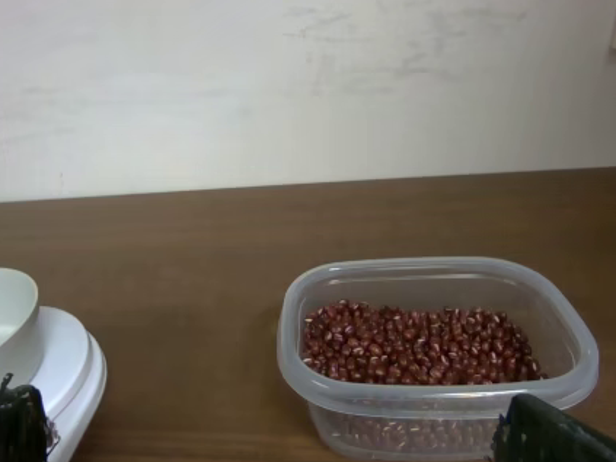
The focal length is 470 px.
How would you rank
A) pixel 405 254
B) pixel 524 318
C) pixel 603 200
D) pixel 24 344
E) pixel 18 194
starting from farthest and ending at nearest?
pixel 18 194 > pixel 603 200 > pixel 405 254 > pixel 524 318 > pixel 24 344

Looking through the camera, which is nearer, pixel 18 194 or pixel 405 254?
pixel 405 254

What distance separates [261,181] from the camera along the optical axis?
0.63 meters

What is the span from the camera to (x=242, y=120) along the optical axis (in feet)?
1.93

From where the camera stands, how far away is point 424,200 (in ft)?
1.86

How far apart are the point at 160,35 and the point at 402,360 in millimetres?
463

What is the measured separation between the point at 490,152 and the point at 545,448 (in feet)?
1.89

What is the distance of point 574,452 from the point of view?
74 mm

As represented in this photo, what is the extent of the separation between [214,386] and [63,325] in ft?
0.38

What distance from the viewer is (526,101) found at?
578mm

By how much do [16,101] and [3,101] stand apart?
0.057 feet

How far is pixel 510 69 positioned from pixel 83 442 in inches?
22.16

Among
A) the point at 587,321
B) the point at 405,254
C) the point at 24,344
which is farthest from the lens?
the point at 405,254

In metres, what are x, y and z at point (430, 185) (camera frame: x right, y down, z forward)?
(0.151, -0.056, 0.599)

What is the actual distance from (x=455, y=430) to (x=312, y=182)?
1.400ft

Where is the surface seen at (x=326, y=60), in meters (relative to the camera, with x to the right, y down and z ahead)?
(0.021, -0.198, 0.556)

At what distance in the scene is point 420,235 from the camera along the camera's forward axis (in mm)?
494

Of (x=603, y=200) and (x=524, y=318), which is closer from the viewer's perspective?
(x=524, y=318)

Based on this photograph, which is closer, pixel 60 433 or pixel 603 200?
pixel 60 433

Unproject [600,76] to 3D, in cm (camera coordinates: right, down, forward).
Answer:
(33.5, -17.7, 56.5)

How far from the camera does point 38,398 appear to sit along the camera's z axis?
0.09 metres

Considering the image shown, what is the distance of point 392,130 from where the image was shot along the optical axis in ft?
1.95

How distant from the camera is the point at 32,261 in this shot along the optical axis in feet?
1.60
